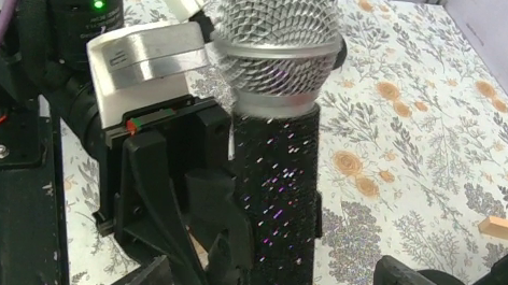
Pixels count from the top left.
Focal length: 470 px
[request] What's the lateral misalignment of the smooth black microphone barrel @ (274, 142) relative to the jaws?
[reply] 0.001 metres right.
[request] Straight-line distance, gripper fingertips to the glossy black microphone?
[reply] 0.086 metres.
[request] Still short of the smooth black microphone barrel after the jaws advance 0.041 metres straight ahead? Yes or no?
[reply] Yes.
